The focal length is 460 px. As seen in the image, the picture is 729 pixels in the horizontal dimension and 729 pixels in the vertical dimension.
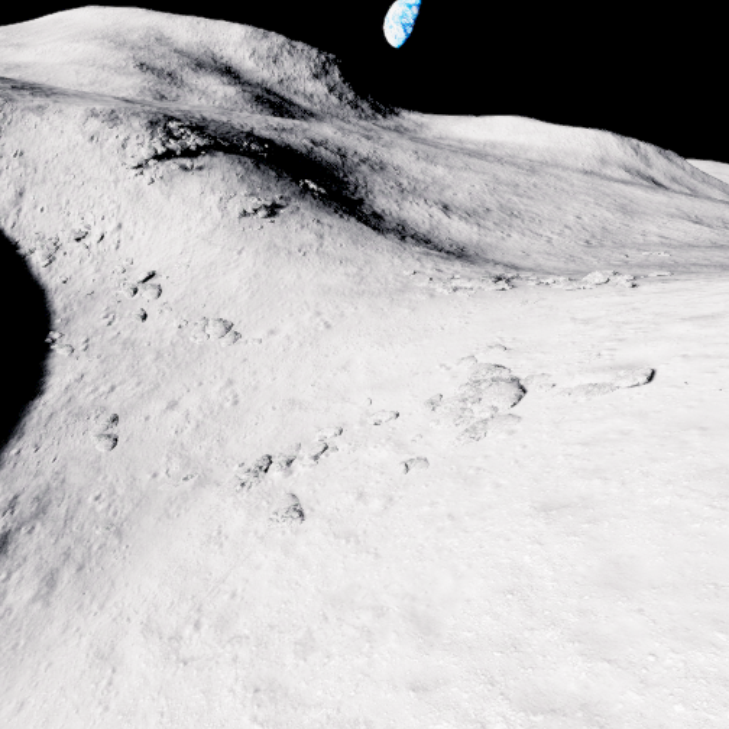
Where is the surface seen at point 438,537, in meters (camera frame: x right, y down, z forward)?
(1.63, 3.90, 10.90)

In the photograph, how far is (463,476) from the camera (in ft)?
41.4

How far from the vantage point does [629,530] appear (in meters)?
8.64

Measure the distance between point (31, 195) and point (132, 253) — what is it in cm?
1259

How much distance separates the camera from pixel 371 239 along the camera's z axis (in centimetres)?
4450

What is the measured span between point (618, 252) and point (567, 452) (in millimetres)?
48995

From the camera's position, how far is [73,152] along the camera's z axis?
4381 centimetres

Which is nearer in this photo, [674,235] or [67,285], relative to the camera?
[67,285]

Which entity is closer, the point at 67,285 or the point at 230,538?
the point at 230,538

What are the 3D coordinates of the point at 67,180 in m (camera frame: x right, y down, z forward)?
(-29.20, -18.11, 42.32)

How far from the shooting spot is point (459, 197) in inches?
2861

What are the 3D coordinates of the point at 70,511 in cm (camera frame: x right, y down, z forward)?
(-1168, 577, 1772)

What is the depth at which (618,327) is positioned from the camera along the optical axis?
55.8 feet

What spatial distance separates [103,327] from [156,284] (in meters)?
6.01

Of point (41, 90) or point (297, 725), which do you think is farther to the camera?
point (41, 90)

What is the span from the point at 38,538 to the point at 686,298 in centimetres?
2510

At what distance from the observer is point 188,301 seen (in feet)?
115

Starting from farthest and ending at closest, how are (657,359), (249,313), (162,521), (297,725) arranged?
(249,313), (162,521), (657,359), (297,725)

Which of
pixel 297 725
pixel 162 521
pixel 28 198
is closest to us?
pixel 297 725

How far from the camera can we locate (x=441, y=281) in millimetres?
32800

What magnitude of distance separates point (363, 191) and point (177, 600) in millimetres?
60091

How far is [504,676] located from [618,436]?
6156mm

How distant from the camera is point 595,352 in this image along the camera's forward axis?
1578 centimetres
